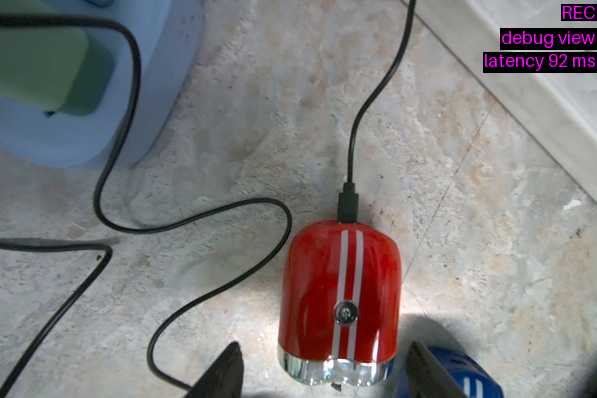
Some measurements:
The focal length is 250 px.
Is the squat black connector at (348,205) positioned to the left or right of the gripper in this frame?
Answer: Right
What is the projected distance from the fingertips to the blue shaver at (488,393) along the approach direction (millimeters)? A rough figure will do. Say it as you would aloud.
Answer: Eight millimetres
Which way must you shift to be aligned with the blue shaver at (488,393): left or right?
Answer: Right
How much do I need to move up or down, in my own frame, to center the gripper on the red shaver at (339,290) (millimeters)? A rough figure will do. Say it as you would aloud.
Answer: Up by fifteen millimetres
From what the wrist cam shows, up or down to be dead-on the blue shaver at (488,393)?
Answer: Down
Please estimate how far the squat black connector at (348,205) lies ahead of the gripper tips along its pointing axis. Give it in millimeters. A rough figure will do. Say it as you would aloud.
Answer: Forty-three millimetres
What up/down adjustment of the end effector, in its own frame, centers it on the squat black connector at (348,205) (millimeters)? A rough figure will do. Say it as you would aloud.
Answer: Up by thirty-five millimetres
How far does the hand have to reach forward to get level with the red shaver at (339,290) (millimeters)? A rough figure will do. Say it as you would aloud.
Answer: Thirteen millimetres
